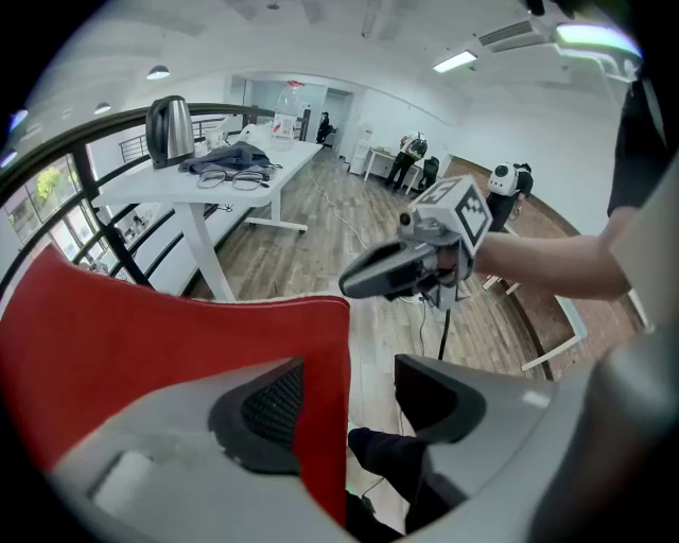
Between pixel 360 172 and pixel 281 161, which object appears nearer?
pixel 281 161

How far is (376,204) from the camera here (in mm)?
2500

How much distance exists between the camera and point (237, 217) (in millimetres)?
1221

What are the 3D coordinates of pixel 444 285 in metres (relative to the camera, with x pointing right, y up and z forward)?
(0.122, -0.010, 0.178)

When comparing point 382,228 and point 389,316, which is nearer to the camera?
point 389,316

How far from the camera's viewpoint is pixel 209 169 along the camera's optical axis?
0.805 ft

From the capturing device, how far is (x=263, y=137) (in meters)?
0.36

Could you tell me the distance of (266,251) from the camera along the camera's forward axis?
1182mm

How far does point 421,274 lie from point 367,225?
189.0cm

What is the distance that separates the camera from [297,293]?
102.9 centimetres

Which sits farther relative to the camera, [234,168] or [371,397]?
[371,397]

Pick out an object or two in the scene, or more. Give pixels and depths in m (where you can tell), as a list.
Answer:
- steel kettle (171, 129)
- white desk (285, 171): 0.341 m

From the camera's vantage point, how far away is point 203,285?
2.718 feet

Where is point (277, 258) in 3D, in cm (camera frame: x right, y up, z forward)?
(-51.7, 14.7, 117.4)

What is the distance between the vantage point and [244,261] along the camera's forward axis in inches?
41.58

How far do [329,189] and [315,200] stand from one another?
602 mm

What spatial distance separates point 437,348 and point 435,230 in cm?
117.5

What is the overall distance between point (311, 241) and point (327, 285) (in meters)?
0.51
